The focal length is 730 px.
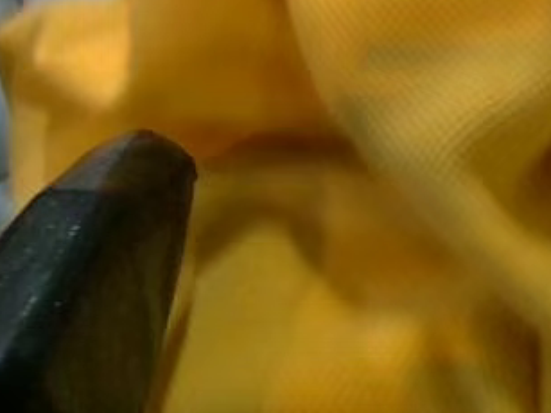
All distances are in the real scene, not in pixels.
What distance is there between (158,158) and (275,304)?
2.8 cm

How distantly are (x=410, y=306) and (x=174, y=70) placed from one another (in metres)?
0.046

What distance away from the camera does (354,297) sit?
10.1 centimetres

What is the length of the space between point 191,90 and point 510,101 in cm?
4.8

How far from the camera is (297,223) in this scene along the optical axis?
10.7 cm

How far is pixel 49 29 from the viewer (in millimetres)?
126

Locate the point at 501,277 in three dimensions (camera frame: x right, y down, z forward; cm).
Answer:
(2.6, 0.8, 8.1)

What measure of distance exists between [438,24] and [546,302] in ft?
0.110

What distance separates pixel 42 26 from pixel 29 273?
71 mm

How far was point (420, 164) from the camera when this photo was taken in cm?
8.0

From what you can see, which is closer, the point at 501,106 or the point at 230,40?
the point at 501,106

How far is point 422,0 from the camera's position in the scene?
78 millimetres

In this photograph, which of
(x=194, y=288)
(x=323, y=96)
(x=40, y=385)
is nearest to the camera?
(x=40, y=385)

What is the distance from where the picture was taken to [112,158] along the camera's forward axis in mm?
86

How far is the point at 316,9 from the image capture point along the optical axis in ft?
0.273

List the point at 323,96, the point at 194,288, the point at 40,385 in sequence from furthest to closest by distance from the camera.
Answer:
the point at 194,288 > the point at 323,96 > the point at 40,385

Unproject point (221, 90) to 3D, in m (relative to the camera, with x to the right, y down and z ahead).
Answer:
(-0.008, -0.017, 0.106)

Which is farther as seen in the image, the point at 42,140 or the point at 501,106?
the point at 42,140

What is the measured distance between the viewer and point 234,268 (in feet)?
0.356

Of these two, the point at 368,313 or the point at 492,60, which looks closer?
the point at 492,60

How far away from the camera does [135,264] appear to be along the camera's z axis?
0.080 metres

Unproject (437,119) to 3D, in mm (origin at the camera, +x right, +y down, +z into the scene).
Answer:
(18, -10, 78)
